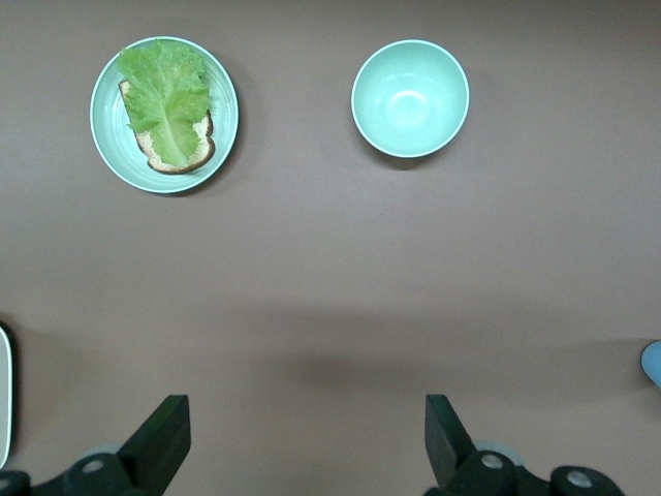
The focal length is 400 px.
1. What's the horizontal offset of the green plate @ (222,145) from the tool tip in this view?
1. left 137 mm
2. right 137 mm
1. left 137 mm
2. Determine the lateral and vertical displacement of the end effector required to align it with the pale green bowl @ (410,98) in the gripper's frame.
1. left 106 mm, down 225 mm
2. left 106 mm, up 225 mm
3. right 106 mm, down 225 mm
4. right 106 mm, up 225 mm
4. right 106 mm, up 225 mm
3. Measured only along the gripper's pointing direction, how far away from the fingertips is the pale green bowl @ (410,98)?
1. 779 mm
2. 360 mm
2. 360 mm
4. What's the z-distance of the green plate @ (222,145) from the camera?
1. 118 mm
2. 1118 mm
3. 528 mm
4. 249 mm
3. 528 mm
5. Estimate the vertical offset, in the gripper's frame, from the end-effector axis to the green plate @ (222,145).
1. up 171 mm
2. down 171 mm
1. up 171 mm
